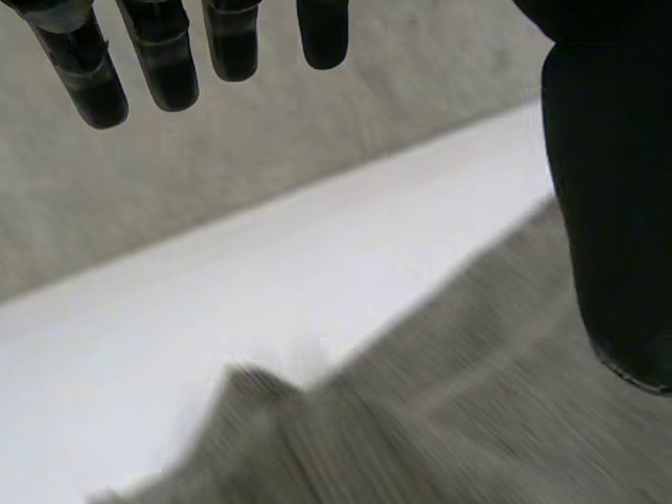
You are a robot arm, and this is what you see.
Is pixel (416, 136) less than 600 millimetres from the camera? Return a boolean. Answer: false
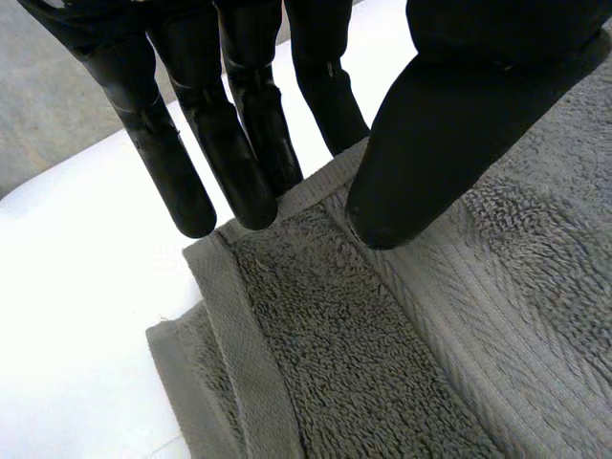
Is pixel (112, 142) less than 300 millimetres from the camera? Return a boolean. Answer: false
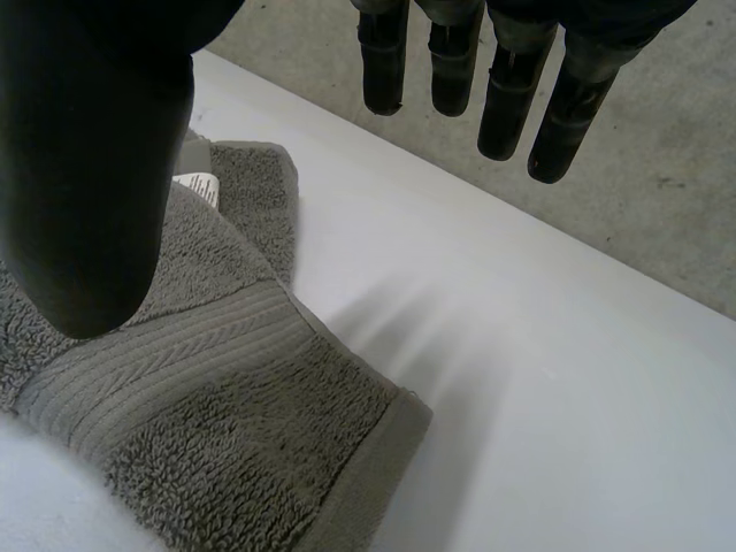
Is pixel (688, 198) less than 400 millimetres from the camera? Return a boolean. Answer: false
